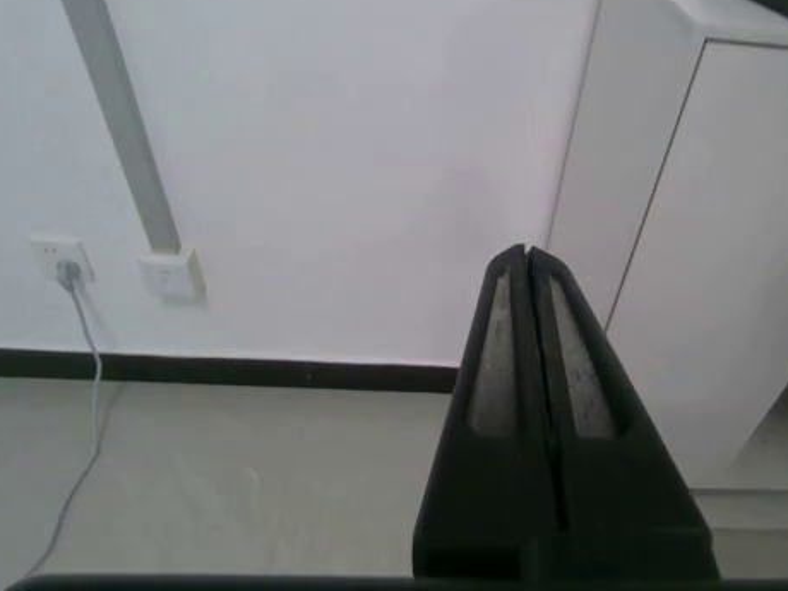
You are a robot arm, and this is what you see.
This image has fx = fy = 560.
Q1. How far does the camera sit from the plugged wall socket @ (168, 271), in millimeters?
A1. Around 865 mm

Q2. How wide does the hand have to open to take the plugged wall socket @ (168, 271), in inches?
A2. Around 3.4 in

